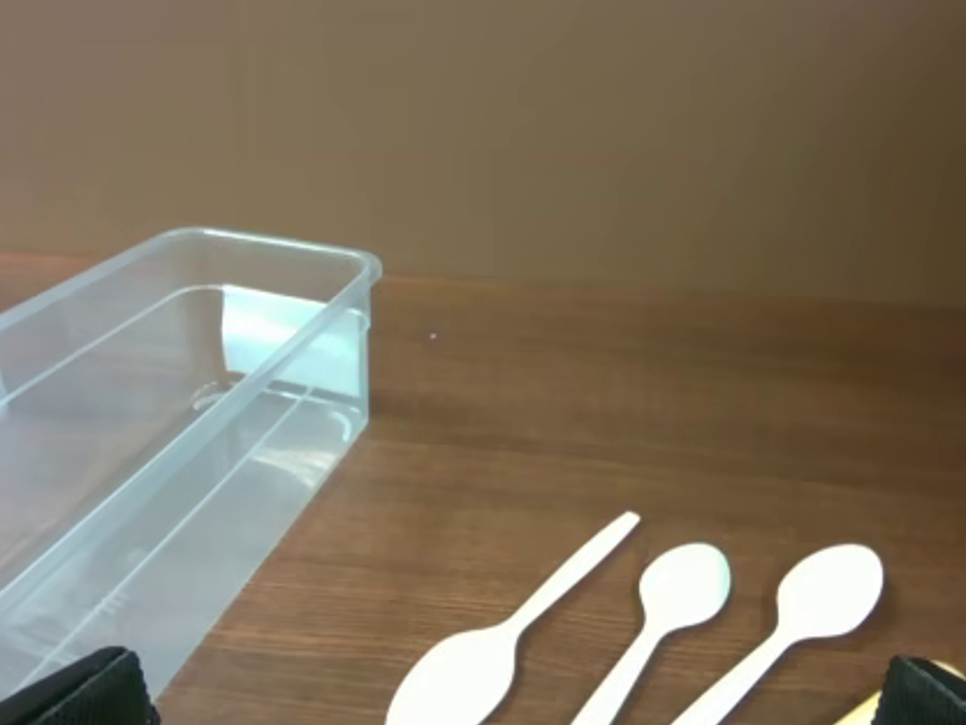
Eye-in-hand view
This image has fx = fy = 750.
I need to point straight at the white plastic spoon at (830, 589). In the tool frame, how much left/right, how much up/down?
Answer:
Go 0.142 meters right and 0.141 meters down.
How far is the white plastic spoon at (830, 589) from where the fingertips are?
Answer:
Close to 0.286 meters.
